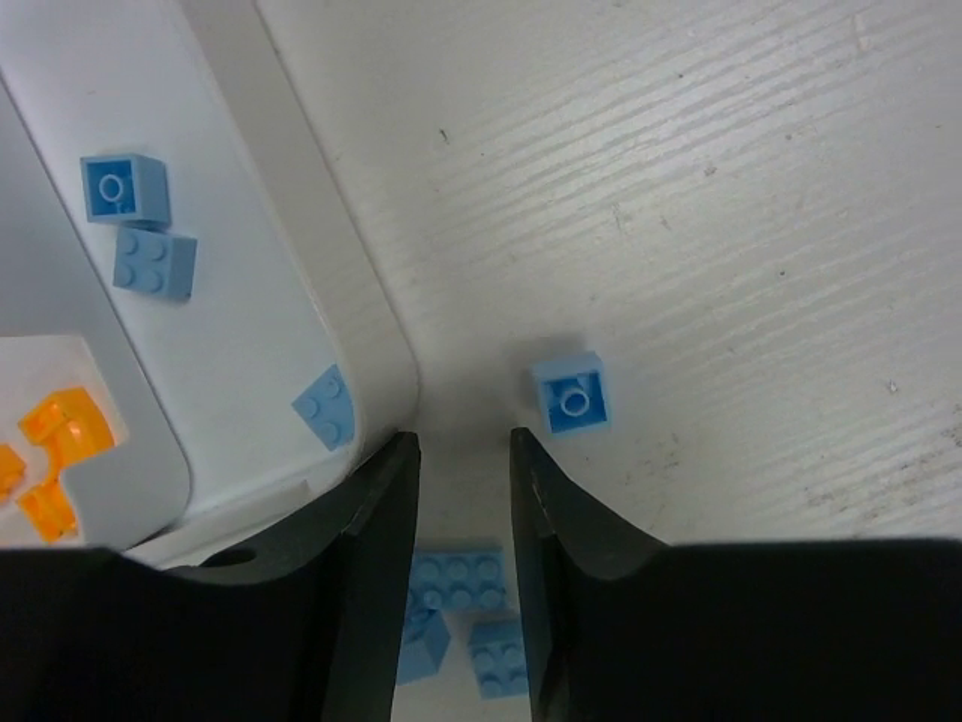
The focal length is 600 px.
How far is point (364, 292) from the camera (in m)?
0.136
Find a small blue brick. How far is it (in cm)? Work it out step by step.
Location: (573, 387)
Opposite edges: (565, 359), (580, 431)
Span in pixels = √((580 - 565)² + (431 - 359)²) = 74 px
Actual span ≈ 1.8 cm
Distance from the camera = focal length · actual span / span in pixels = 600 · 1.8 / 74 = 14.6 cm
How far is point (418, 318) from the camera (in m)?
0.152
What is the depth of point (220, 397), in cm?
16.2
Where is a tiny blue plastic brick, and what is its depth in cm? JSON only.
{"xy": [325, 406], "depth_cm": 14.7}
